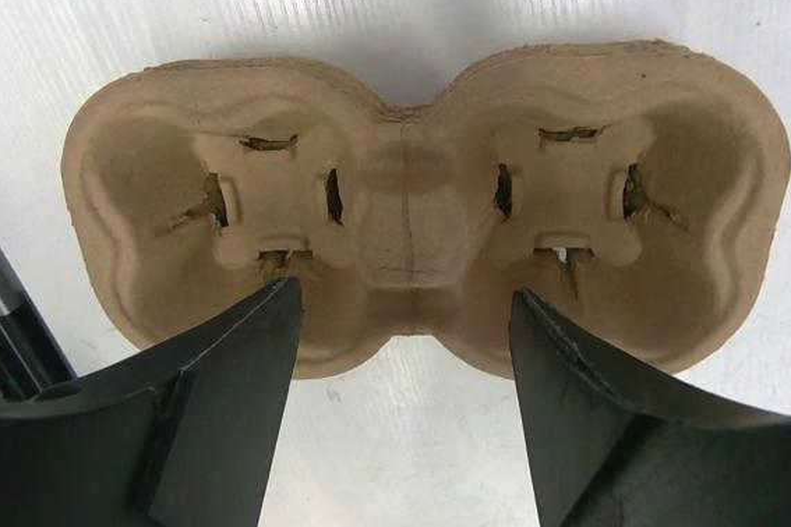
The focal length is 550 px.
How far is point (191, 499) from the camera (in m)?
0.077
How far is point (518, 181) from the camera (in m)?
0.194
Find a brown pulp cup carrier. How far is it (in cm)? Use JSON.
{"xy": [610, 179], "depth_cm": 19.4}
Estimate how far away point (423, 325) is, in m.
0.174
